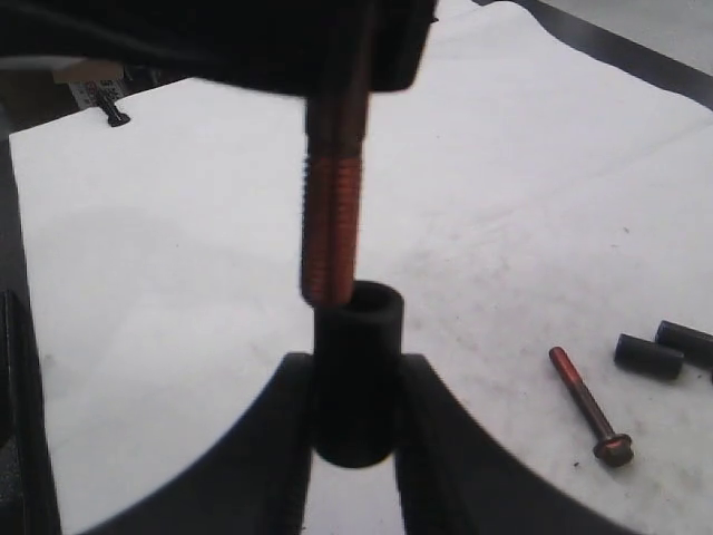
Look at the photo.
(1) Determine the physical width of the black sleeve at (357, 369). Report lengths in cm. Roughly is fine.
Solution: approx. 2 cm
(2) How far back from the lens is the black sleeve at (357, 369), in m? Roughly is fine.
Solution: approx. 0.10 m
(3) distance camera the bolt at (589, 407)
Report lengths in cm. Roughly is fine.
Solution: approx. 31 cm
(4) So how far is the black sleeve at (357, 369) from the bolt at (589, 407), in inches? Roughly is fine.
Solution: approx. 10 in
